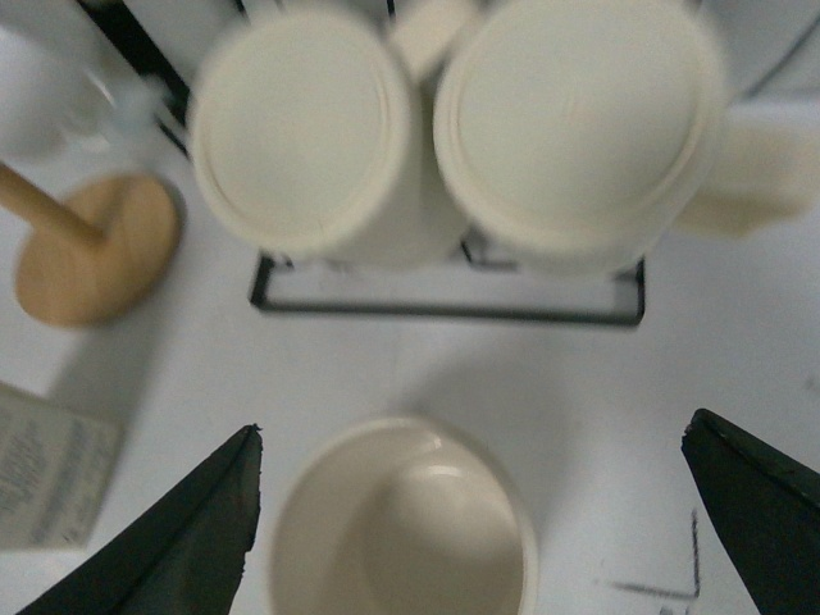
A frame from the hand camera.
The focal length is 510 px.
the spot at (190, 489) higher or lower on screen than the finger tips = lower
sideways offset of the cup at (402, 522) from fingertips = left by 1.2 centimetres
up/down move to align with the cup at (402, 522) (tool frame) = down by 14.0 centimetres
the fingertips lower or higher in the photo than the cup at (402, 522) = higher
